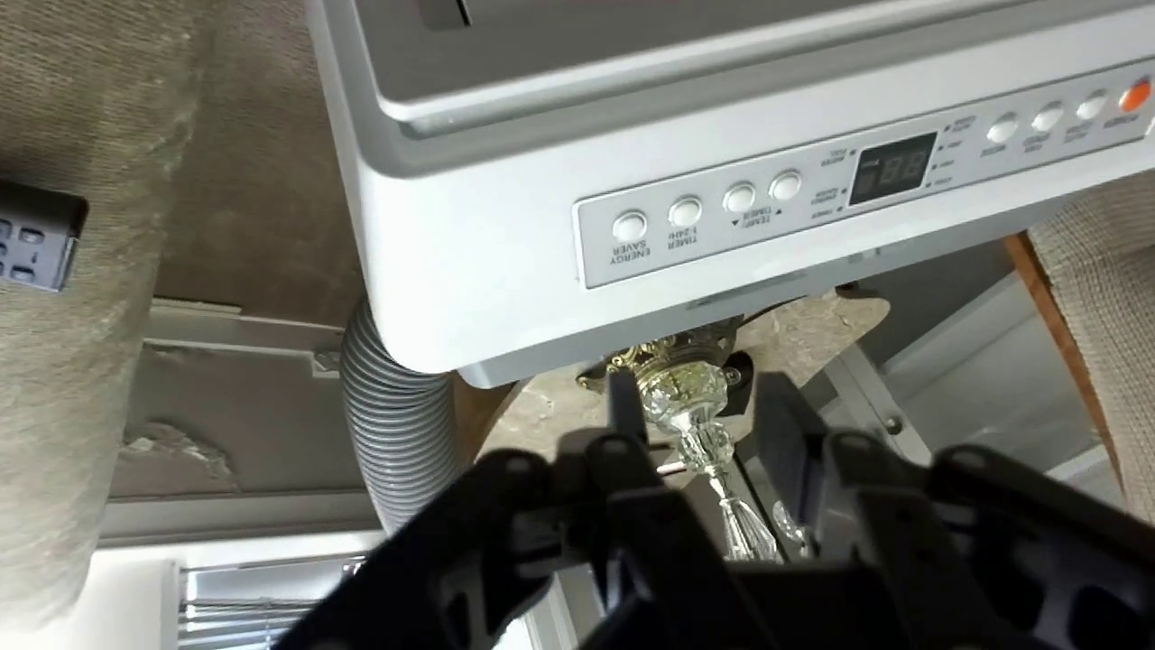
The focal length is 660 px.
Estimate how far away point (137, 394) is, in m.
1.16
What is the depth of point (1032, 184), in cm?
34.5
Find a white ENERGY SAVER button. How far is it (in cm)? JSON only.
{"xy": [630, 227], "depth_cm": 27.9}
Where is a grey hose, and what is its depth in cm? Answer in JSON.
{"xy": [401, 433], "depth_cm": 77.9}
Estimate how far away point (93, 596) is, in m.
0.96
